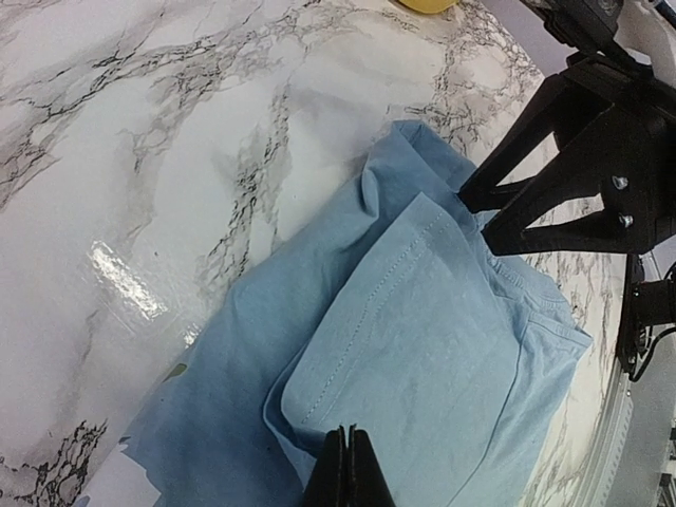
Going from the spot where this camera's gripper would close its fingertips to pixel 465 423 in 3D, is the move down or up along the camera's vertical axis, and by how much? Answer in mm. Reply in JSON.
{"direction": "down", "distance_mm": 43}

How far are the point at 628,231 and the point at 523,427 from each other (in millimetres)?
163

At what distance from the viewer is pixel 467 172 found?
20.5 centimetres

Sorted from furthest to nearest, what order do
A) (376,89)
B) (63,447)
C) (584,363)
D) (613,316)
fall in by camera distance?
(613,316) → (584,363) → (376,89) → (63,447)

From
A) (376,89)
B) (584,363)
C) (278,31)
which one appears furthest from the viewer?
(584,363)

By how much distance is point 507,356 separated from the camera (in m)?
0.218

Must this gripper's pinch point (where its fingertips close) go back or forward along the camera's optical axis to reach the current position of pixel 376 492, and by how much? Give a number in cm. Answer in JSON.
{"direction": "back", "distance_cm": 3.2}

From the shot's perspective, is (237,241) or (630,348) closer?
(237,241)

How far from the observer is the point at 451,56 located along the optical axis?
0.924 feet

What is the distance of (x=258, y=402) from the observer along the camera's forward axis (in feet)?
0.431

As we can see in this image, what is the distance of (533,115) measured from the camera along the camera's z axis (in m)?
0.137

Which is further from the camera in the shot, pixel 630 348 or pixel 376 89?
pixel 630 348

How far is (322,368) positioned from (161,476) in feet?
0.255

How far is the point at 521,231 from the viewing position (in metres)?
0.138

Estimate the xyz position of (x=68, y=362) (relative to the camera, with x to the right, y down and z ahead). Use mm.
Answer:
(-115, 42, 113)

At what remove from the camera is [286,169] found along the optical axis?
17.9cm

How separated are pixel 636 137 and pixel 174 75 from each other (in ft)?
0.691

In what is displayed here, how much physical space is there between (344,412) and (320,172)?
0.122m

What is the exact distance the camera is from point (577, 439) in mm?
267

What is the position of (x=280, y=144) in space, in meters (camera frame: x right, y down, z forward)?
(-0.034, -0.062, 0.180)

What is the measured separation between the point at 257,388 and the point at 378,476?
7.8 cm

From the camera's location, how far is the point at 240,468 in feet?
0.396

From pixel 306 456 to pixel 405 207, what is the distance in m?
0.122

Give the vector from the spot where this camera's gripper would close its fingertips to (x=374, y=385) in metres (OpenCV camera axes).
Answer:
(0.012, 0.002, 0.059)

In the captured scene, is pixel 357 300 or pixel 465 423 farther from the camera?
pixel 465 423

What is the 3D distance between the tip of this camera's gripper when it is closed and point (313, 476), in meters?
0.027

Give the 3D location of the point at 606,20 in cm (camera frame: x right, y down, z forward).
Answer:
(8.4, -7.7, 7.5)
